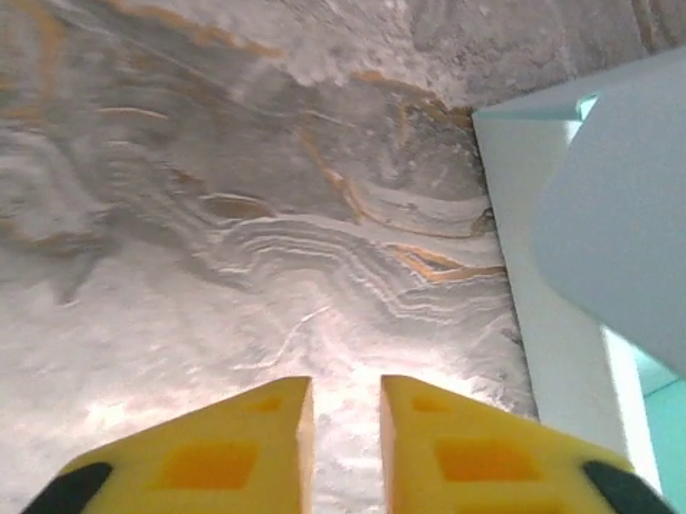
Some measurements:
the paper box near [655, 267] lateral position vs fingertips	right: 3.6 cm
